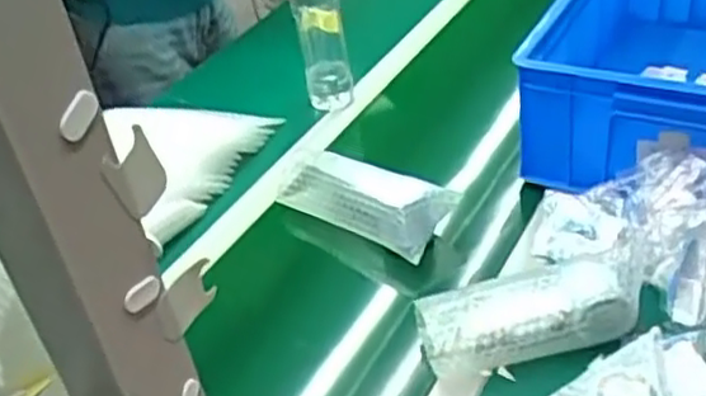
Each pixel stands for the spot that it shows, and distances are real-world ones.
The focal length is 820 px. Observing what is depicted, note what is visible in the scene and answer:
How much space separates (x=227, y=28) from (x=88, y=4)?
25.6 centimetres

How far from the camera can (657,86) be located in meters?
0.799

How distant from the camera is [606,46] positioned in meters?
1.165

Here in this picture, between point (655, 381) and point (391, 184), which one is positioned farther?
point (391, 184)

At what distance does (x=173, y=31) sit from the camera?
136.8 centimetres

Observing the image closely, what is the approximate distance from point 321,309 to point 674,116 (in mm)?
549

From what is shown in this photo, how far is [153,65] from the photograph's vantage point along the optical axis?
4.482ft

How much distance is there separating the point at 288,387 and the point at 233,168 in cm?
37.6

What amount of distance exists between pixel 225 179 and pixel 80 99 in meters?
0.758

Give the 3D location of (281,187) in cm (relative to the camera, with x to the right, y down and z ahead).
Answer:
(-8.6, -1.3, 98.7)

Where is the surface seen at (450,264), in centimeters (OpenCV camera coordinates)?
(11.0, 7.5, 92.2)

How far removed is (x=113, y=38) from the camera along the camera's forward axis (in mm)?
1304

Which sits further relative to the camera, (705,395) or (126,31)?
(126,31)

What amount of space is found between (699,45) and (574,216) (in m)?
0.484

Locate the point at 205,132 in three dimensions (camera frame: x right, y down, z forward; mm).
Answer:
(-198, -88, 1101)

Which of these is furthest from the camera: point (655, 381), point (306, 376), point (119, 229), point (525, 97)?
point (306, 376)

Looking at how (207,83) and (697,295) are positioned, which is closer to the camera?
(697,295)

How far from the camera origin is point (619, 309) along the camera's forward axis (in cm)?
72.3

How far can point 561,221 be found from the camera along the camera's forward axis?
865mm

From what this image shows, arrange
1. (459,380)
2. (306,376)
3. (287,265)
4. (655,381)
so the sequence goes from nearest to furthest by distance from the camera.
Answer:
(655,381) → (459,380) → (287,265) → (306,376)

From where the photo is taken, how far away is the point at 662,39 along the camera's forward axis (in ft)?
3.912

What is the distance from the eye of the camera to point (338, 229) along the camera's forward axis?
36.99 inches

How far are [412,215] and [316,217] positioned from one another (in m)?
0.131
